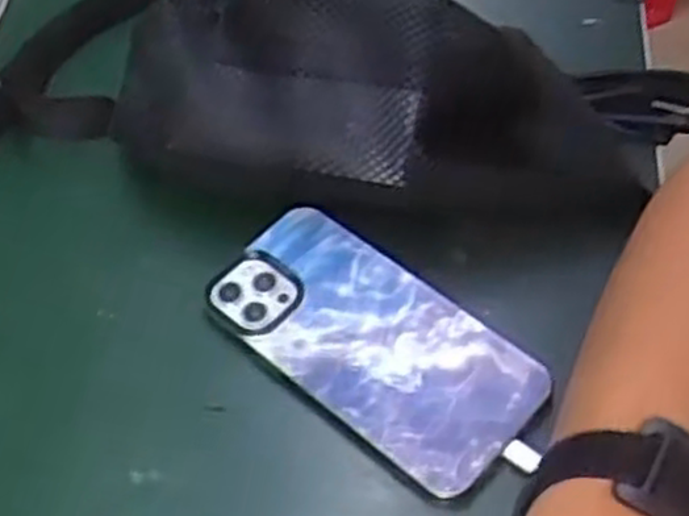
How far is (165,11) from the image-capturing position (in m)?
0.473

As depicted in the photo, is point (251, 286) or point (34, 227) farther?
point (34, 227)

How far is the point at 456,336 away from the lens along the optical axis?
446mm

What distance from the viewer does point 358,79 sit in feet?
1.487

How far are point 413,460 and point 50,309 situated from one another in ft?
0.648

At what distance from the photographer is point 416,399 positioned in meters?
0.430

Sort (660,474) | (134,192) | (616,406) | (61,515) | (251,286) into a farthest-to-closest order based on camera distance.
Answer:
(134,192) → (251,286) → (61,515) → (616,406) → (660,474)

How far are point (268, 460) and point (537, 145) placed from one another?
20.6 cm

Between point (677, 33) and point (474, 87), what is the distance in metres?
1.225

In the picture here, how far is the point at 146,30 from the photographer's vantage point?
0.475 m

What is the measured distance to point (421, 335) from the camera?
44.9 cm

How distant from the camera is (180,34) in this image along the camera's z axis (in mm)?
474

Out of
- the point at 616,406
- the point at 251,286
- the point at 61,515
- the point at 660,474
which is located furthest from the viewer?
the point at 251,286

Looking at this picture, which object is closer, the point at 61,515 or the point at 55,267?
the point at 61,515

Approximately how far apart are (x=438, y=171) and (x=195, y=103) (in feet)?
0.407

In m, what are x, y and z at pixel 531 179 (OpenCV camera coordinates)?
(0.086, -0.036, 0.448)

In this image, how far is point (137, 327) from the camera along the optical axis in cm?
47.6

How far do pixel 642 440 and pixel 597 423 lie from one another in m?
0.044

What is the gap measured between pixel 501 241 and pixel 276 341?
0.391 feet

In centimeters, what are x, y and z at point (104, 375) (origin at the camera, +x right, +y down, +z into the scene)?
(-11.4, 5.6, 46.7)

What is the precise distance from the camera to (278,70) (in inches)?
18.60

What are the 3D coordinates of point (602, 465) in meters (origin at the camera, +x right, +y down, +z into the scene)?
(0.089, 0.072, 0.334)

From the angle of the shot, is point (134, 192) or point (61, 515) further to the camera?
point (134, 192)
